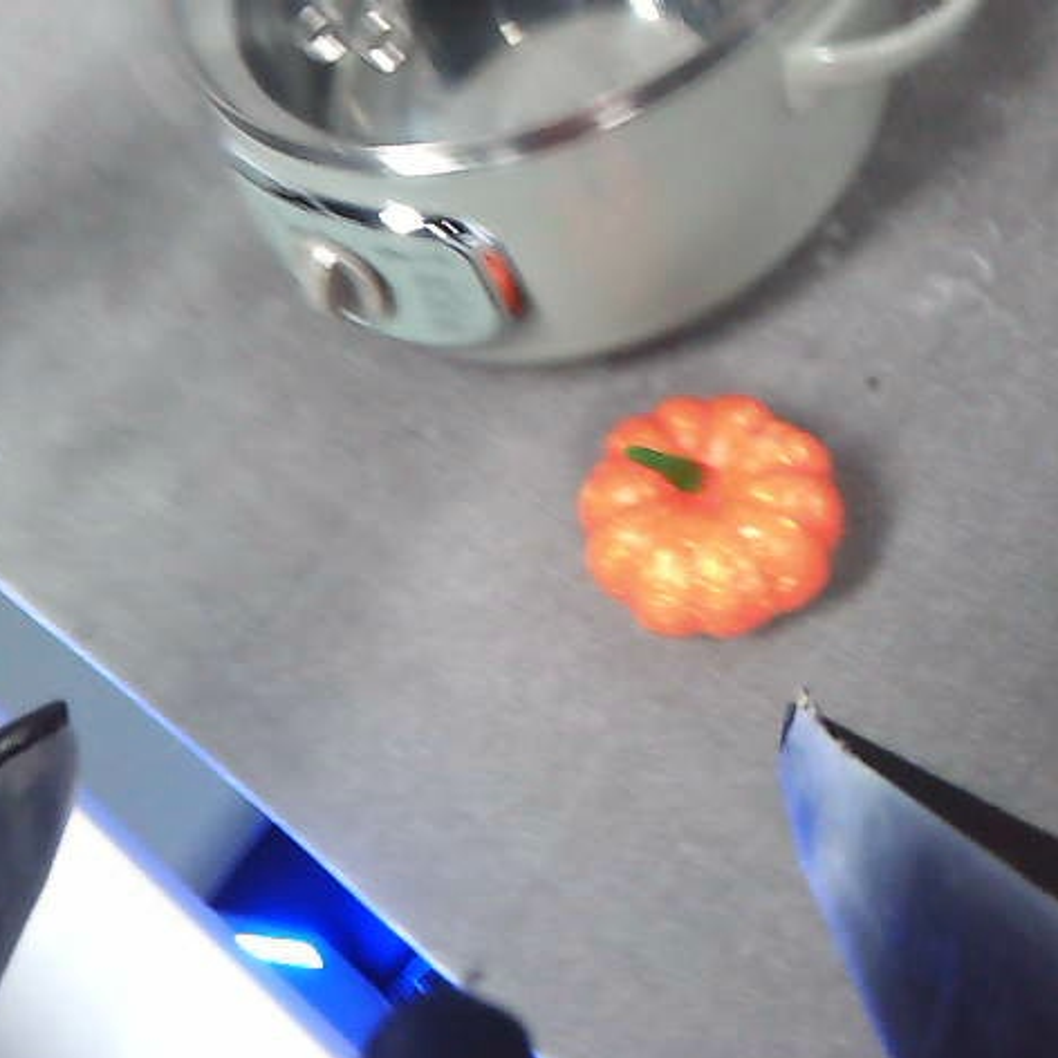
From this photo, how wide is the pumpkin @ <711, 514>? Approx. 8.1 centimetres.
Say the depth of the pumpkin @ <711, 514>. Approx. 31.4 centimetres.
